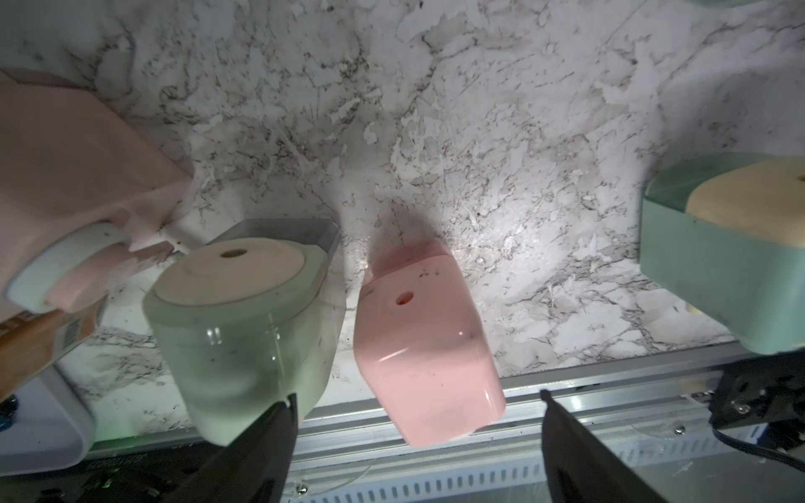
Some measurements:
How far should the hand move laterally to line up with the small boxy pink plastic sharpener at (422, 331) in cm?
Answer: right 0.4 cm
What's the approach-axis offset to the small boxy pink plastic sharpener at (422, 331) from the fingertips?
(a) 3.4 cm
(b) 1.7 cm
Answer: (b)
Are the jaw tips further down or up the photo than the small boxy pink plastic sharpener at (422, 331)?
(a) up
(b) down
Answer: (b)
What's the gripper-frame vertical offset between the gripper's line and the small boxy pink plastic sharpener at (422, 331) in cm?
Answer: up 1.9 cm
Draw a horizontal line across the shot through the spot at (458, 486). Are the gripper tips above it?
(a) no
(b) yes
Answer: (b)
